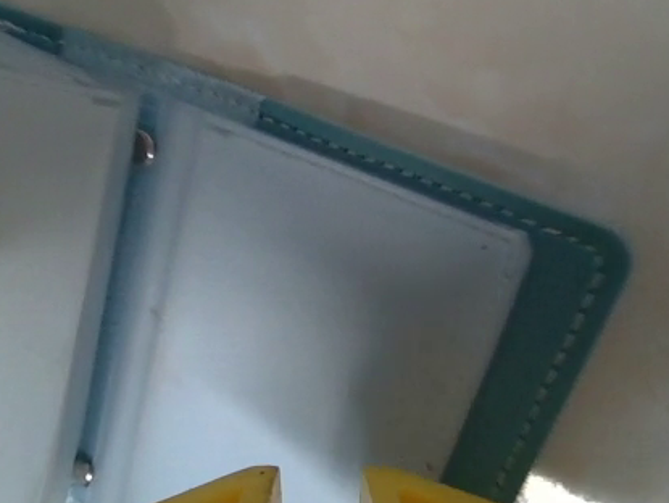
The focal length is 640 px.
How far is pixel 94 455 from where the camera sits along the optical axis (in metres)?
0.132

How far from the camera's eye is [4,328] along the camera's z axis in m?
0.106

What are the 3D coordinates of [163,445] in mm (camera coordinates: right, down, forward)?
(-34, 39, 125)

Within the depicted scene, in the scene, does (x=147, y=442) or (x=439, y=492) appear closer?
(x=439, y=492)

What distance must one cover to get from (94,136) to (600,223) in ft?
0.260

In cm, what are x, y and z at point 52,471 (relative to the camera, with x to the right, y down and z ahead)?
(-5.6, 4.4, 12.3)

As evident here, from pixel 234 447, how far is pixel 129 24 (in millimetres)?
79

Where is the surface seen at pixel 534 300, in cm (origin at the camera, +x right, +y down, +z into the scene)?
(2.9, 0.7, 9.4)

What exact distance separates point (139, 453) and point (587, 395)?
8.7 cm

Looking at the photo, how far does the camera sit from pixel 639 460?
94 millimetres

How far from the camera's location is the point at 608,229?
89 millimetres

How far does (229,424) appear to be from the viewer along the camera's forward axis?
0.386 feet

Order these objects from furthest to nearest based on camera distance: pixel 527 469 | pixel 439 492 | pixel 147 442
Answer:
pixel 147 442
pixel 527 469
pixel 439 492

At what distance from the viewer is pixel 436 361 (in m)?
0.100

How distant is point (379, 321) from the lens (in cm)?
10.2

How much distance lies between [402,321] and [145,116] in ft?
0.187

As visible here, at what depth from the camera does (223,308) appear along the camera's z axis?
0.113 meters

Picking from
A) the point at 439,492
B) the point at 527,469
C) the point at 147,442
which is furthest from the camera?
the point at 147,442

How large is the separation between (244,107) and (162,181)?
2.1cm

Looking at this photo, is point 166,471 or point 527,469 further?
point 166,471

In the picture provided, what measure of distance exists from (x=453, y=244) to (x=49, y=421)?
0.269 feet

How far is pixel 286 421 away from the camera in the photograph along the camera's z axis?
0.113 meters

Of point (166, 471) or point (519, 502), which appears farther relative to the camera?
point (166, 471)
